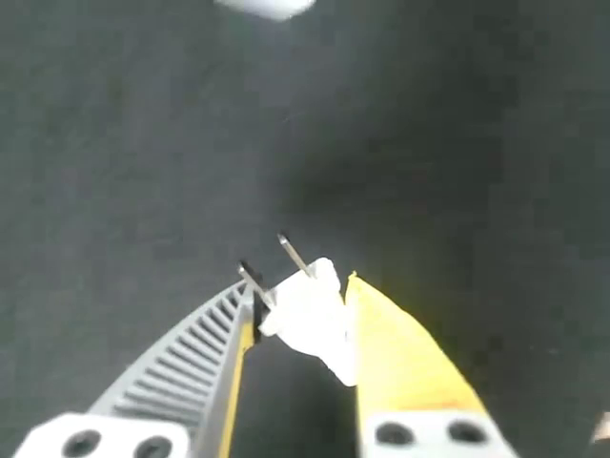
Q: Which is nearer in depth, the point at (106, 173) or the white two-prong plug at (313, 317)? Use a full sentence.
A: Weighing the point at (106, 173) against the white two-prong plug at (313, 317) for camera distance, the nearer is the white two-prong plug at (313, 317).
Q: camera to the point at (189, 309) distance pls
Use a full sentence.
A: The range from the camera to the point at (189, 309) is 16.2 centimeters.
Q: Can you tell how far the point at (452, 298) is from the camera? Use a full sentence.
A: Along the camera's viewing axis, the point at (452, 298) is 17.1 centimeters out.
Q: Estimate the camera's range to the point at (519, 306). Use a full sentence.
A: The z-distance from the camera to the point at (519, 306) is 17.3 centimeters.
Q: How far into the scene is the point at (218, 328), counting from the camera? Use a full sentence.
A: In camera coordinates, the point at (218, 328) has a depth of 10.4 centimeters.
